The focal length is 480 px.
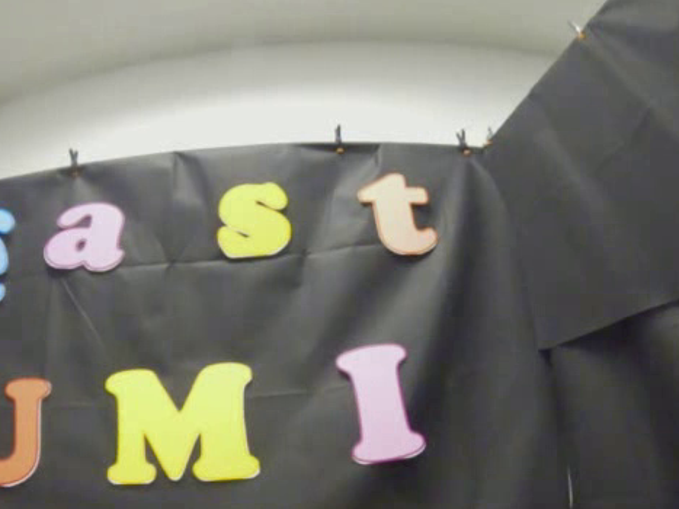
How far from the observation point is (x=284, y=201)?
128.9 centimetres

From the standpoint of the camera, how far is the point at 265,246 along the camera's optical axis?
121.4 cm

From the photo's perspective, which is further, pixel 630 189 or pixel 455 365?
pixel 455 365

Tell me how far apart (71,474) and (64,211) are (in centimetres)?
81.8

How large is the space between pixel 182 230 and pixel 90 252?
257mm

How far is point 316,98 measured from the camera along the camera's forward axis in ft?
6.766

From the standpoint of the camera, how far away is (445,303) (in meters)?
1.127

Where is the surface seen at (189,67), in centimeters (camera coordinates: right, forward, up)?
(-72.4, 219.9, 116.2)

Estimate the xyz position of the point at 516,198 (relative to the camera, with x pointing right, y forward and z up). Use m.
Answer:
(0.486, 1.221, 0.194)

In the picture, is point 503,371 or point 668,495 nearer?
point 668,495

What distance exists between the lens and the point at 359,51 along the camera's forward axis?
2.321 m

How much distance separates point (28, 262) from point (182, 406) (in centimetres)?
62.4

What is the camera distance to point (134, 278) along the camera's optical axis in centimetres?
111.7

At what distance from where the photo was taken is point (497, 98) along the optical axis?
86.55 inches

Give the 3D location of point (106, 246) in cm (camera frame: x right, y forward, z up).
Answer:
(-61.2, 114.1, 4.9)

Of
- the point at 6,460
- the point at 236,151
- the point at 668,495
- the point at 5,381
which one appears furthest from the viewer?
the point at 236,151

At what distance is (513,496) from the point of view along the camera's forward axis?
34.81 inches

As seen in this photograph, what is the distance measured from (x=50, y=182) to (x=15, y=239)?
23.9 cm

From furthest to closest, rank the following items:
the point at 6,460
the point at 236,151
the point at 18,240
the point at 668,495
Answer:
the point at 236,151 > the point at 18,240 > the point at 6,460 > the point at 668,495

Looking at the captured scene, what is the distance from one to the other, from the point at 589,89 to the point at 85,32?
90.91 inches

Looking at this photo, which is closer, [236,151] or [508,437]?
[508,437]

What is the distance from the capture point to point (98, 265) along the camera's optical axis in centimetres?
110.8

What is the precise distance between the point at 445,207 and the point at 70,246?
40.68 inches
